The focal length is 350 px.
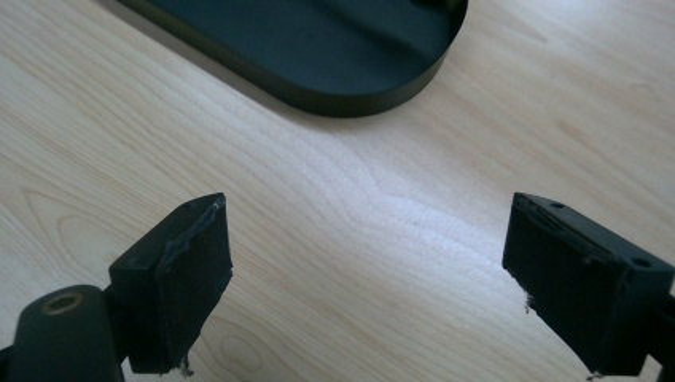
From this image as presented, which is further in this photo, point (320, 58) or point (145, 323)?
point (320, 58)

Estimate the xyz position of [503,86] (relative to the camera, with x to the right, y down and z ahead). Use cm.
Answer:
(11.3, -7.0, 23.3)

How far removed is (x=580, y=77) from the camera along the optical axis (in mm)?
236

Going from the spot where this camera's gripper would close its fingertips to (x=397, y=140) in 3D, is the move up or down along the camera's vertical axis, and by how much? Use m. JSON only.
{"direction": "up", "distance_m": 0.038}

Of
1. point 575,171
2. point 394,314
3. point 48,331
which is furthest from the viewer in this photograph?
point 575,171

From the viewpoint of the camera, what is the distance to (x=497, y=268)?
20.3cm

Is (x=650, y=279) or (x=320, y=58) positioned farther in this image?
(x=320, y=58)

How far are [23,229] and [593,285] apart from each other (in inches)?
10.59

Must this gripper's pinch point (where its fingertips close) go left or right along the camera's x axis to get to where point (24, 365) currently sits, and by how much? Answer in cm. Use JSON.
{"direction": "left", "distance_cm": 5.3}

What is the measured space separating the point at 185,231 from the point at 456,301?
6.61 inches

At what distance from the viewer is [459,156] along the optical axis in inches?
8.62

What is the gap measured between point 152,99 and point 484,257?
9.06 inches

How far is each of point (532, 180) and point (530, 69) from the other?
0.080 metres

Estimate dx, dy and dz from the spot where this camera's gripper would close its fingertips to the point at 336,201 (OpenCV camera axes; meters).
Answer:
(-0.009, 0.000, 0.098)

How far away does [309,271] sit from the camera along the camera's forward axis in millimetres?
200

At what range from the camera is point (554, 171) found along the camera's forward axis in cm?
21.8

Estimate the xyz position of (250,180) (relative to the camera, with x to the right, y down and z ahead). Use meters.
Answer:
(-0.053, -0.006, 0.212)

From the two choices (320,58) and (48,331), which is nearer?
(48,331)

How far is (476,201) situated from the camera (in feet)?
0.696

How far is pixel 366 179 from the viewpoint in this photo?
214 mm

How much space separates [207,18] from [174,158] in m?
0.103

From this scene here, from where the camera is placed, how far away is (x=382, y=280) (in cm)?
19.9

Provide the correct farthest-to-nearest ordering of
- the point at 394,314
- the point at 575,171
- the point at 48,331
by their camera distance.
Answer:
1. the point at 575,171
2. the point at 394,314
3. the point at 48,331

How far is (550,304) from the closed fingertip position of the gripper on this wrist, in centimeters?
5.6

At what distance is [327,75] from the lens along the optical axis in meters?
0.230

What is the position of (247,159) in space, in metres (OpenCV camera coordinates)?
(-0.055, -0.019, 0.215)

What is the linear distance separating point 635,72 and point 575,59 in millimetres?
42
